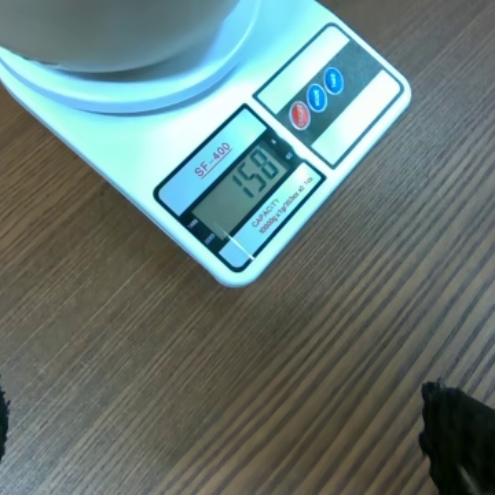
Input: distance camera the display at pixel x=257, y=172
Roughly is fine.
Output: 9 inches.
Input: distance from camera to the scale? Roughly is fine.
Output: 9 inches.
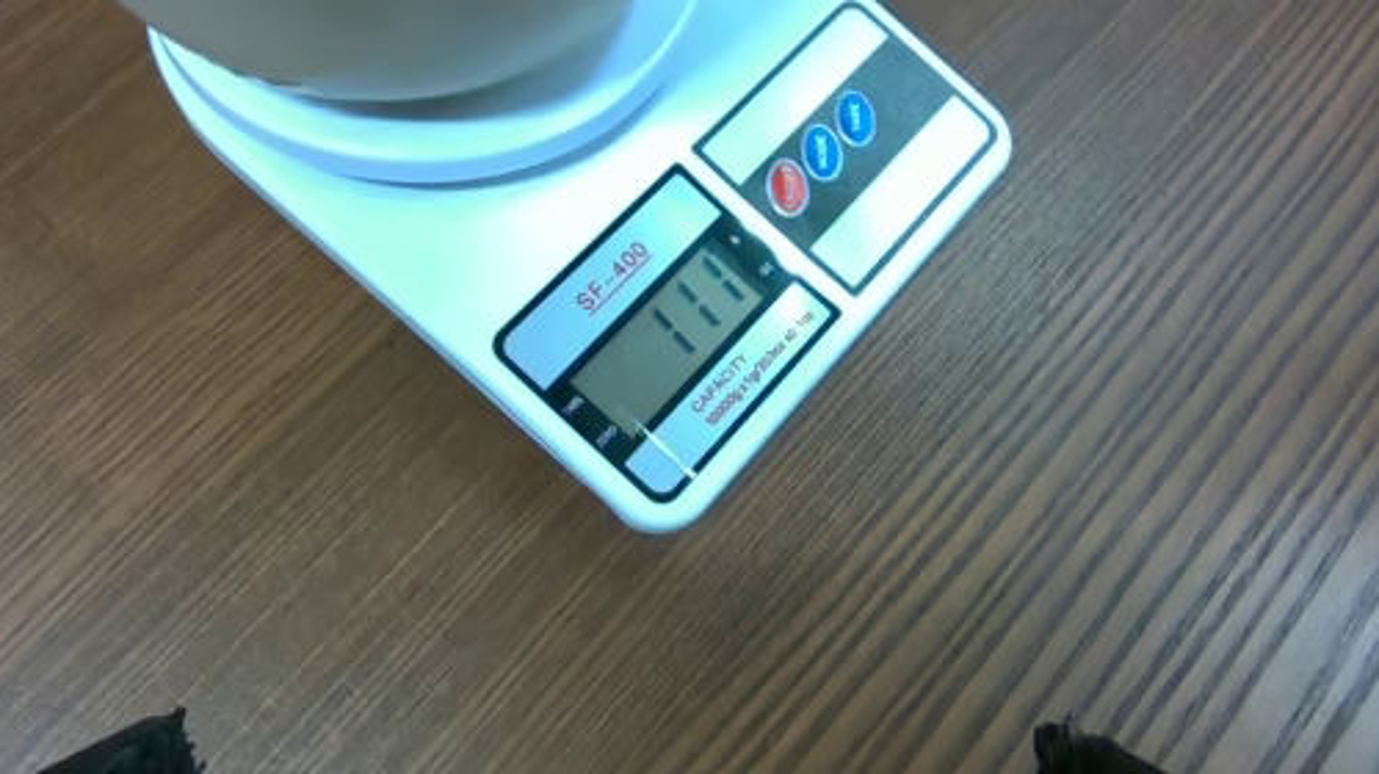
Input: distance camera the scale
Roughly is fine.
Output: 9 inches.
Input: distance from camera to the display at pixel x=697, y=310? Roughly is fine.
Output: 8 inches.
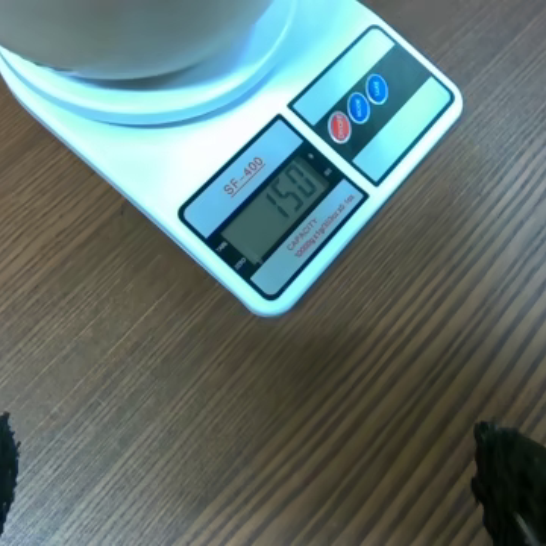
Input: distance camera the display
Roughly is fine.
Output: 8 inches.
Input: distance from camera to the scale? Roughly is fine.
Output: 9 inches.
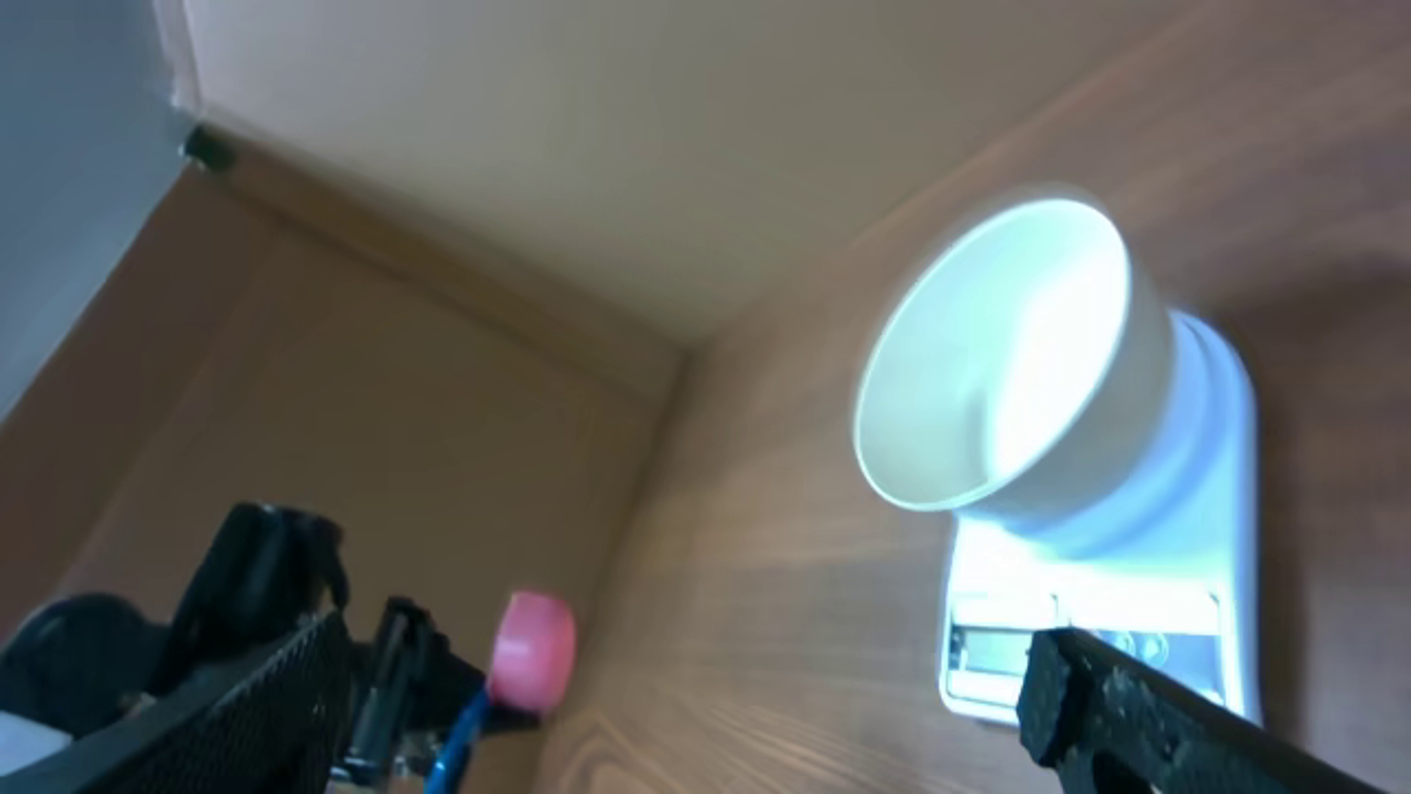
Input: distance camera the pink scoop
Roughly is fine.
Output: 16 inches.
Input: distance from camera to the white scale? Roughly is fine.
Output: 12 inches.
